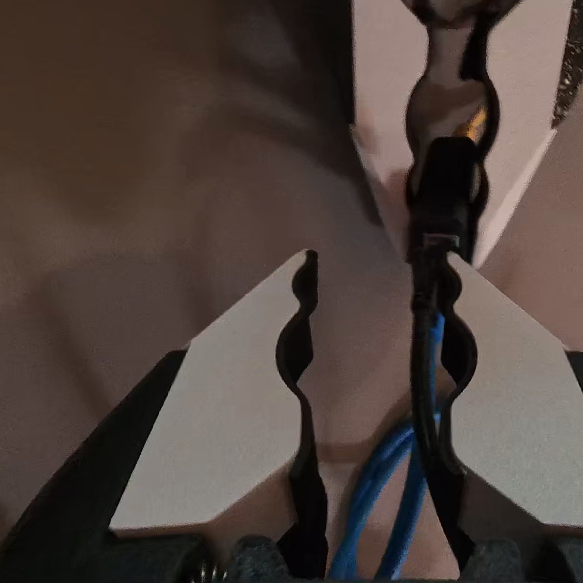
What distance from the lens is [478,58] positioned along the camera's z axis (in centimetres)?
15.1

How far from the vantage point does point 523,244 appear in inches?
9.56

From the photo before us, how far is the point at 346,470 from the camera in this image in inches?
8.89

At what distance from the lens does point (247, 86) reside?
7.89 inches

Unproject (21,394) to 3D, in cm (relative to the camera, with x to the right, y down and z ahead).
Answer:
(-9.2, 3.7, 19.0)

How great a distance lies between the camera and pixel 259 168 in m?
0.204

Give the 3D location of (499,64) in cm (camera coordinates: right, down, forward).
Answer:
(7.0, -7.5, 14.2)

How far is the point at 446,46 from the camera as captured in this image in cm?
22.2

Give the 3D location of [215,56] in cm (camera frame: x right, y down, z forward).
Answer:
(-2.6, -9.4, 19.6)

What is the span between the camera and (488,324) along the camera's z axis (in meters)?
0.094

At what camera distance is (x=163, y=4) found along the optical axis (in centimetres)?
19.1

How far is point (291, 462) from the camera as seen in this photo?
0.237 feet
